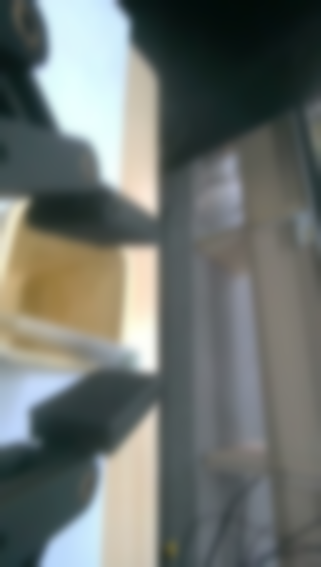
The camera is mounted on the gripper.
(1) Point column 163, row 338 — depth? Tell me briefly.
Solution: Looks like 1.60 m.
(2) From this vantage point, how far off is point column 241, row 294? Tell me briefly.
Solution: Roughly 2.34 m from the viewpoint.
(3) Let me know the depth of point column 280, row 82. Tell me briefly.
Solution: Depth: 1.14 m.
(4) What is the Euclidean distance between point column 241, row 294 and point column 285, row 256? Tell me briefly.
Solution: Straight line: 0.87 m.
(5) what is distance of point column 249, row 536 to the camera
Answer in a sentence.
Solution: I'd estimate 1.71 m.
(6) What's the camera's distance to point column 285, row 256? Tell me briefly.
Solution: Roughly 1.51 m.
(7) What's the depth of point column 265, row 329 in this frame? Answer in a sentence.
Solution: That's 1.54 m.
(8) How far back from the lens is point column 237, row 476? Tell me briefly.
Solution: Approximately 1.77 m.
